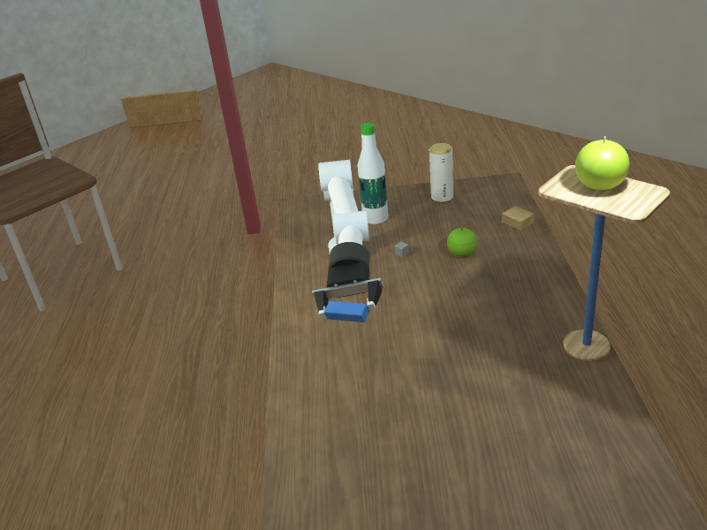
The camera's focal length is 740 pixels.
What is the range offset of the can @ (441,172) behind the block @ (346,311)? 1.7 feet
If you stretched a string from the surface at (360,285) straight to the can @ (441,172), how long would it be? 1.9 feet
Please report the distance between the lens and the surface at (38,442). 8.2 feet
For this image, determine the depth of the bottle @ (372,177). 5.4 feet
